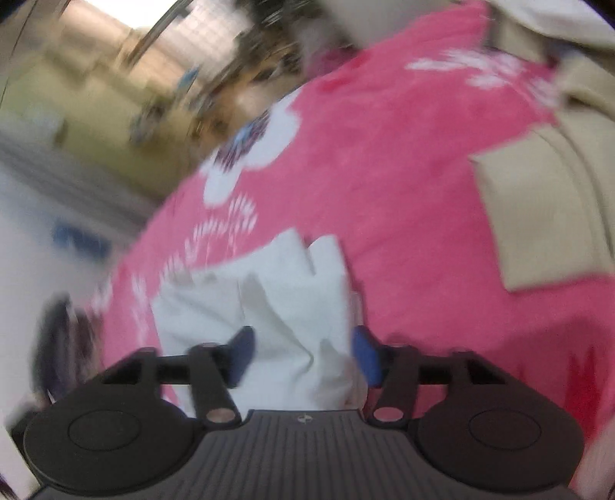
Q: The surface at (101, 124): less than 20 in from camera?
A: No
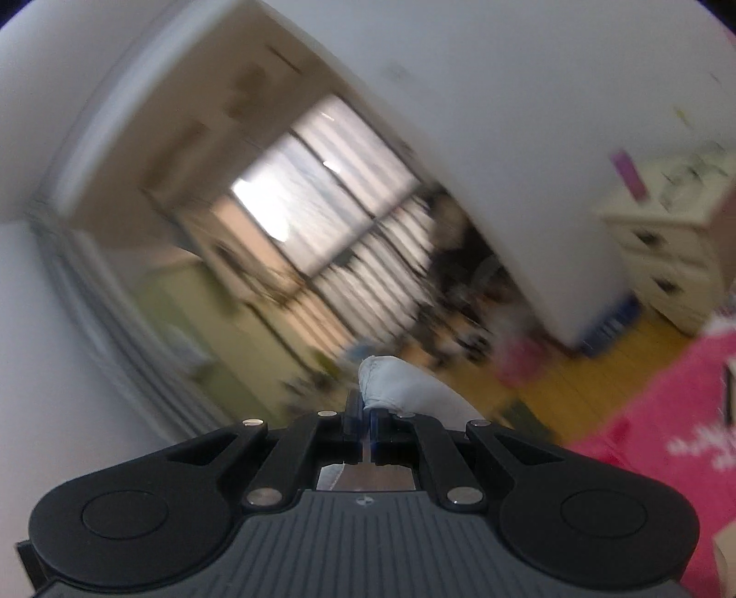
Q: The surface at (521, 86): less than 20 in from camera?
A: No
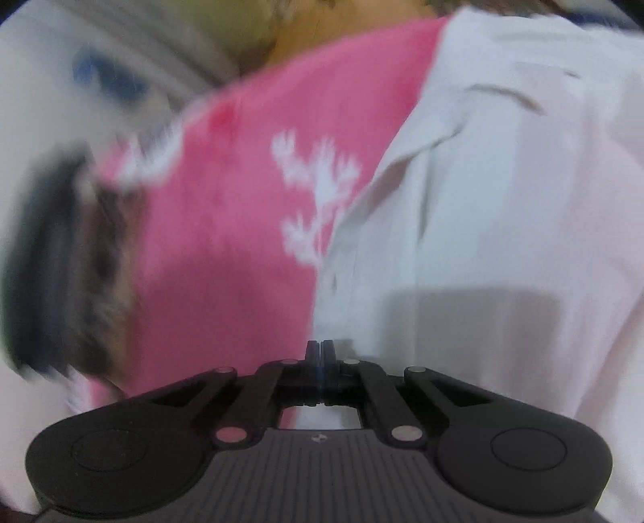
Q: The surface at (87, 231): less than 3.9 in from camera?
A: No
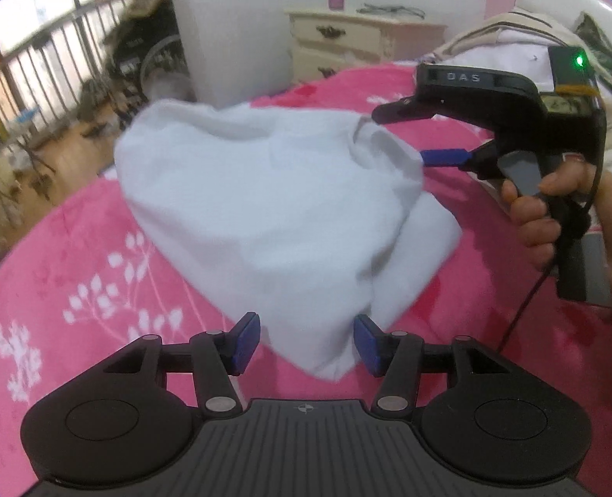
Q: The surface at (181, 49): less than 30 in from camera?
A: No
